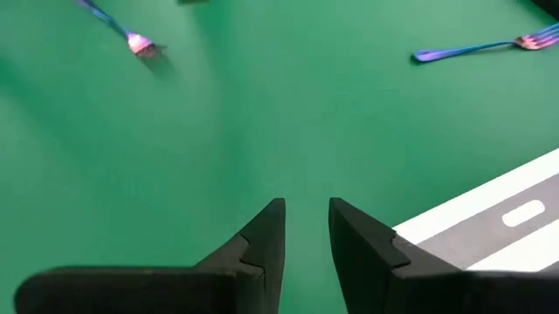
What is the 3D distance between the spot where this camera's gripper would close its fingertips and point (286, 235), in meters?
0.13

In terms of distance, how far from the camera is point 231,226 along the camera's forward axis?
23.4 cm

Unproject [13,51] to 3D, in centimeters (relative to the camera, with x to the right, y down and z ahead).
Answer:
(-30.1, -11.9, 31.5)

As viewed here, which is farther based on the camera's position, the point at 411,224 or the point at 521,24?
the point at 521,24

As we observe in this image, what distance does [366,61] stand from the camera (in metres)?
0.32

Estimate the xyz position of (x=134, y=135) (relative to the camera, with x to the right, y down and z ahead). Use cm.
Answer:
(-14.2, -2.2, 27.1)

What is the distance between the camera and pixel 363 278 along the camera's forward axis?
0.07 m

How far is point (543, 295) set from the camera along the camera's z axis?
35mm

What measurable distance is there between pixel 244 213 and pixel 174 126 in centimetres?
11.4

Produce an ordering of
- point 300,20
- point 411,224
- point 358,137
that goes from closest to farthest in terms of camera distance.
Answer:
point 411,224 < point 358,137 < point 300,20

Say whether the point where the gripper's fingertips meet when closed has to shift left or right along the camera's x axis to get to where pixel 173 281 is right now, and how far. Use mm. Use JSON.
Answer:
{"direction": "left", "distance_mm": 24}

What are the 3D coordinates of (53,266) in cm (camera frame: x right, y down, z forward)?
(-17.7, 8.4, 21.7)

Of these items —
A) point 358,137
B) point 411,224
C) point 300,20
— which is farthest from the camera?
point 300,20

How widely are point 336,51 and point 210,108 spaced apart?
160mm

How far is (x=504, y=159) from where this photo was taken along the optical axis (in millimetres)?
269

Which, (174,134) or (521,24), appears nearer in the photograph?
(174,134)

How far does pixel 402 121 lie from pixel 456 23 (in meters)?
0.18

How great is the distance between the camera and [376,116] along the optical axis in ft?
0.95

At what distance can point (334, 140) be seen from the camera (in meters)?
0.27

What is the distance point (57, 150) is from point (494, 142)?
42.2 centimetres

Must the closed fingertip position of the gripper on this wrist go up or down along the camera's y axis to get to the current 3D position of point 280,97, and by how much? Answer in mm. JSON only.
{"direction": "up", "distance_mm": 82}

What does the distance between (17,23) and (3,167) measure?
199 millimetres

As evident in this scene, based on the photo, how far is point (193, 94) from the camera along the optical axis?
295 mm

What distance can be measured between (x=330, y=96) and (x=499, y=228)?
0.628ft

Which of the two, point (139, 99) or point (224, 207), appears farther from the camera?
point (139, 99)

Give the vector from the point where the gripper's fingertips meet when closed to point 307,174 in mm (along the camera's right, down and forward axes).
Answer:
(13, -3, 148)

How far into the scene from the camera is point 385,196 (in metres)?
0.25
